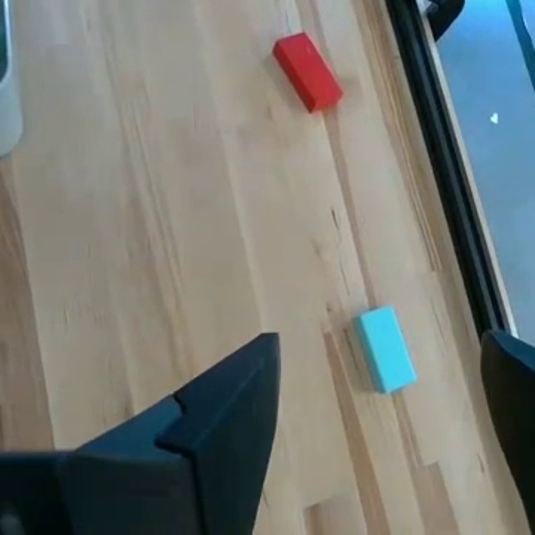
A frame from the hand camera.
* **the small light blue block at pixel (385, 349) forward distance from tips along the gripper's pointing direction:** 22 cm
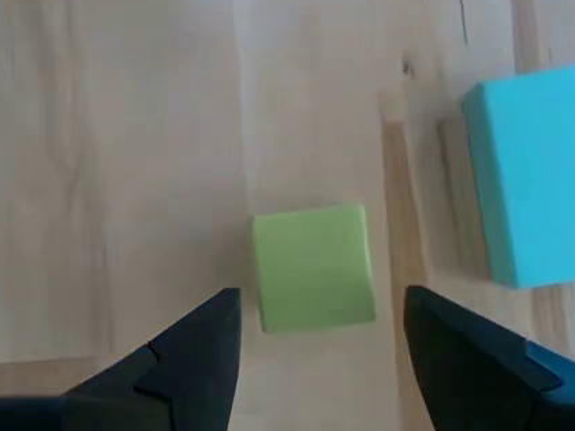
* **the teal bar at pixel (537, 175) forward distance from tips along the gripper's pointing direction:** 3 cm
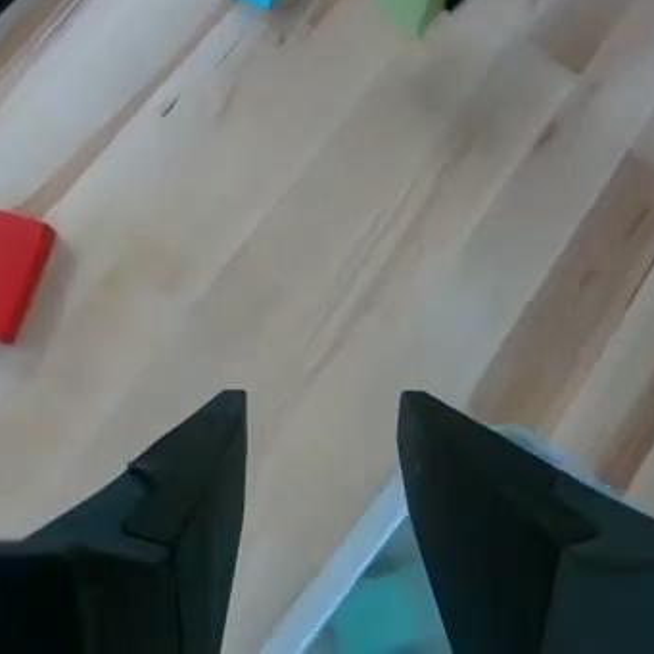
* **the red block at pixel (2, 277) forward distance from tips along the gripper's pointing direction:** 18 cm
